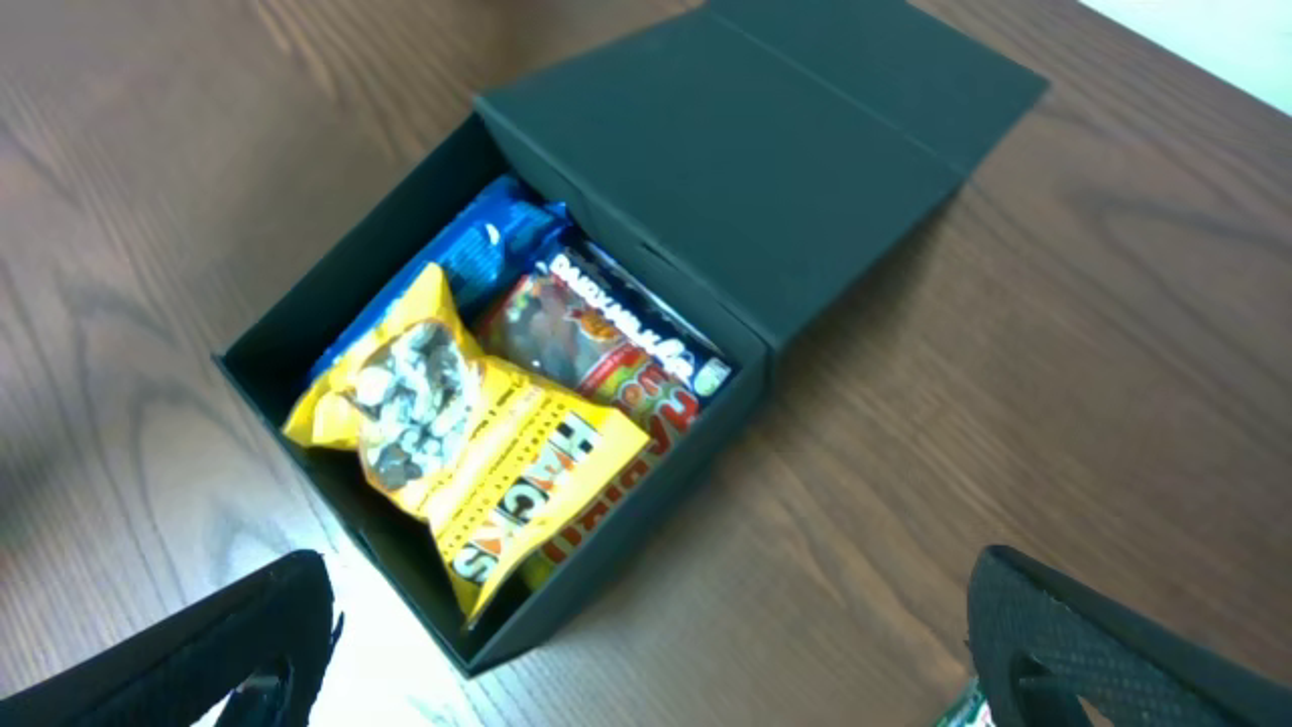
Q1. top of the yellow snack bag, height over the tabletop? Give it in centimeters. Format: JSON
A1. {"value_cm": 7.2}

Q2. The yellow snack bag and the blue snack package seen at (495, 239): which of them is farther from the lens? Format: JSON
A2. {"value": "blue snack package"}

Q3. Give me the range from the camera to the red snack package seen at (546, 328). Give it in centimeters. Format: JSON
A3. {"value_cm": 34.9}

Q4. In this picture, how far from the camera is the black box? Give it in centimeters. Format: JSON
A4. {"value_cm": 33.6}

